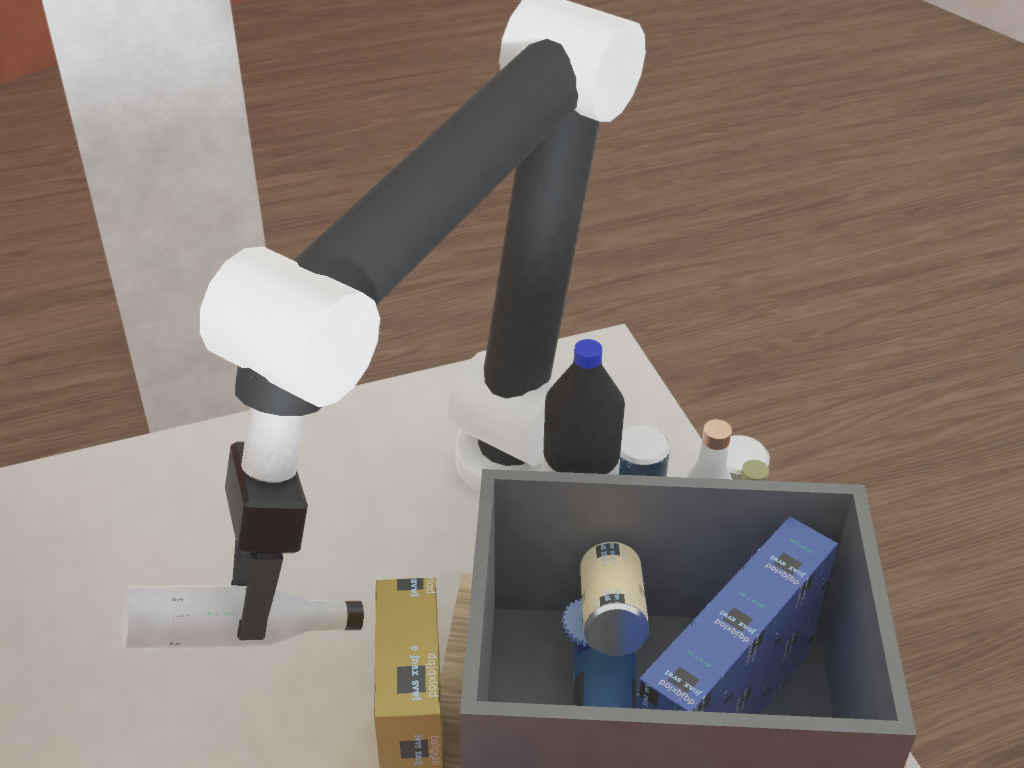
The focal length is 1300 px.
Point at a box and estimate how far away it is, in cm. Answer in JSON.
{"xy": [407, 674], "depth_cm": 118.9}
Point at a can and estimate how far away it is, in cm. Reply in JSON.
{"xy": [613, 599], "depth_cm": 131.0}
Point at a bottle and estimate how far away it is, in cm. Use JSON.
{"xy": [222, 616], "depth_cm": 125.5}
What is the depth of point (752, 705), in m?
1.36
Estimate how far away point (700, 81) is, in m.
3.63
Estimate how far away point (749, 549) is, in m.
1.42
